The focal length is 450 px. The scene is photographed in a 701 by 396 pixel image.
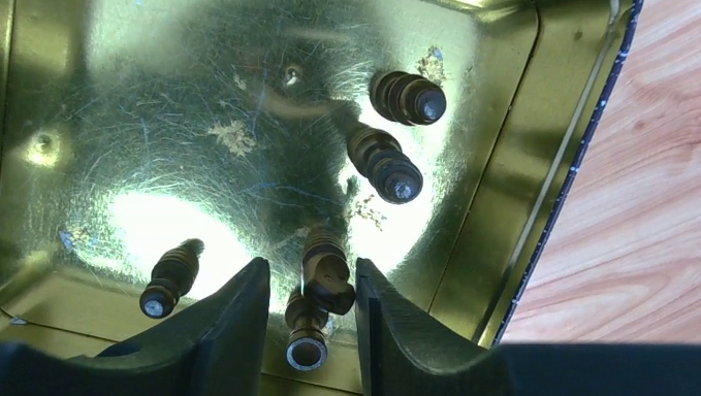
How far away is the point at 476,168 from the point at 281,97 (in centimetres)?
7.8

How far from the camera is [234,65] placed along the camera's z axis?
0.15m

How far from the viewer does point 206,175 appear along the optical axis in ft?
0.54

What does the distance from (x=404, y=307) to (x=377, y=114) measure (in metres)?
0.08

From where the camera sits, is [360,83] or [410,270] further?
[410,270]

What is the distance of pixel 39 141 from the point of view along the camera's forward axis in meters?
0.15

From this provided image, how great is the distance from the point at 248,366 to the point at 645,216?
17.0cm

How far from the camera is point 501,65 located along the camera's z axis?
0.16 meters

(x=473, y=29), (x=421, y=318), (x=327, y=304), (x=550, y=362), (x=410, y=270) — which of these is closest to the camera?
(x=550, y=362)

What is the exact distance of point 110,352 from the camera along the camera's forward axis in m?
0.07

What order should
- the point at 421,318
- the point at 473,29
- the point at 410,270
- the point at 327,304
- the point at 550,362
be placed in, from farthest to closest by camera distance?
the point at 410,270, the point at 473,29, the point at 327,304, the point at 421,318, the point at 550,362

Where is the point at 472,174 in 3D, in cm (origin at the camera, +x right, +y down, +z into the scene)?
(4.7, -0.9, 17.4)

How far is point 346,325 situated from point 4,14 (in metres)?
0.16

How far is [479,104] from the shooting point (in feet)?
0.55

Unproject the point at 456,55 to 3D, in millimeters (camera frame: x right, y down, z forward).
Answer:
(38, -51, 162)

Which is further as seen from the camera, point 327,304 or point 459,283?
point 459,283

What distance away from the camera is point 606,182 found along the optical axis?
0.593 ft

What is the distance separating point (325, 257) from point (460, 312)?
0.05 m

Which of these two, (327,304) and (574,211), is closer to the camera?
(327,304)

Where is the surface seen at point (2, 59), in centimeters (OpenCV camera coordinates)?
(-11.3, -4.5, 13.9)

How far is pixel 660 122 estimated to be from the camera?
176mm

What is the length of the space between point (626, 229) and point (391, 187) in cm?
11.8

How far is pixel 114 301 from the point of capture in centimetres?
17.3
